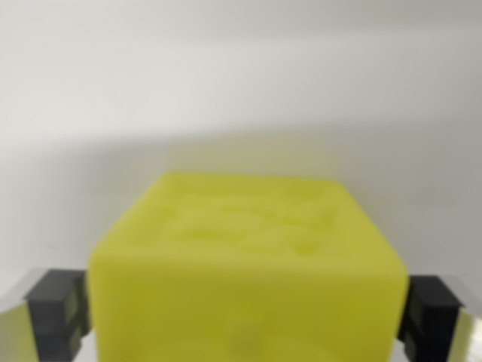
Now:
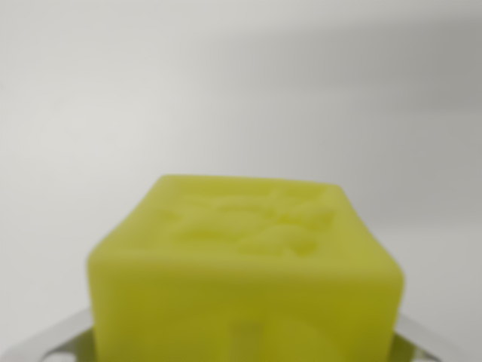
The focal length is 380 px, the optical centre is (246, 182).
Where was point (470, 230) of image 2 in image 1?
out of view
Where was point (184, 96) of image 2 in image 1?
[44, 150]
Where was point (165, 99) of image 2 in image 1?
out of view
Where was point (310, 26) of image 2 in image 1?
out of view
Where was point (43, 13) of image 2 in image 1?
out of view
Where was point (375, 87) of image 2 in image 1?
out of view
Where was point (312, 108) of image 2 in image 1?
[435, 186]
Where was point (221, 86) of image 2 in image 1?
[155, 120]
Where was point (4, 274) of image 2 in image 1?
out of view
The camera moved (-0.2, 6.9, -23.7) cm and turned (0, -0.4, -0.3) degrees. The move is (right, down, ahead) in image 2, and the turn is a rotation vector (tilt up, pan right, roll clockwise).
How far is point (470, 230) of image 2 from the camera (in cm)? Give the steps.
Match in image 1: out of view, so can't triangulate
Depth ≈ 39.0 cm
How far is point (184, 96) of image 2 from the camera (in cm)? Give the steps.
Match in image 1: (44, 150)
Lens distortion: small
With the camera's turn undone = (44, 150) rotated by (0, 0.4, 0.3) degrees = (48, 149)
Parallax in x = 48 - 184 = -136 px
Pixels from centre = 48 - 246 = -198 px
Depth = (focal length * move right - pixels from centre * move ahead) / parallax = (380 * (-0.2) - (-198) * (-23.7)) / (-136) = (-76 - 4692.6) / (-136) = -4768.6 / (-136) = 35.1 cm
